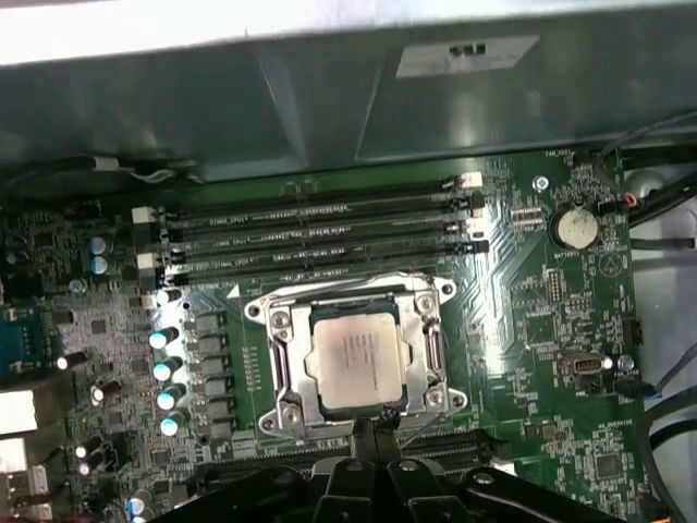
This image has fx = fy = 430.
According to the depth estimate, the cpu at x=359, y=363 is 20.5 cm from the camera.
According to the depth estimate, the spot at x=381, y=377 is 20.6 cm from the camera.
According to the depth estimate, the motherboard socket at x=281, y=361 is 20.7 cm from the camera.
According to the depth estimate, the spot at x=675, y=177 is 23.3 cm from the camera.
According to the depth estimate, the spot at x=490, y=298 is 21.5 cm from the camera.
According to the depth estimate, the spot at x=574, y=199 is 21.5 cm from the camera.
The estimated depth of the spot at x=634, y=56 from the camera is 11.1 cm.
